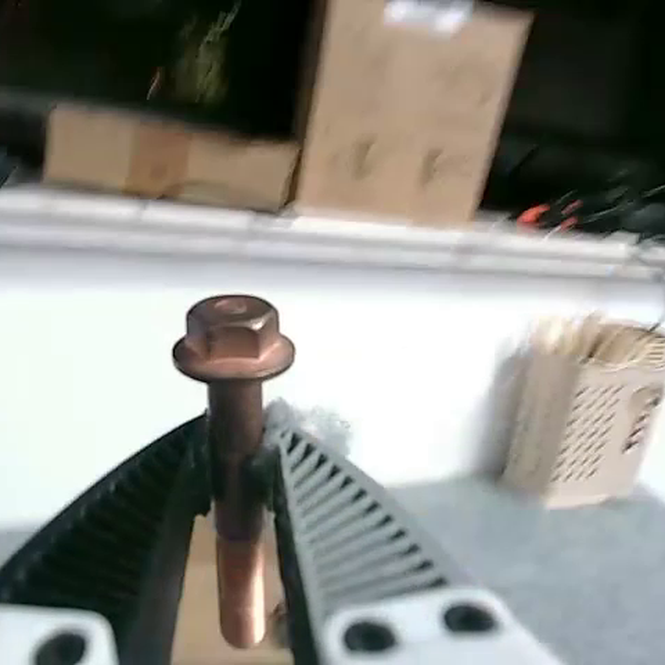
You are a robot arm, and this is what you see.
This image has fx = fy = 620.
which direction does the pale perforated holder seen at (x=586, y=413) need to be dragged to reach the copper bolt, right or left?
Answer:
left
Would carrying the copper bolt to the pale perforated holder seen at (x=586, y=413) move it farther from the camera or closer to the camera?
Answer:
farther
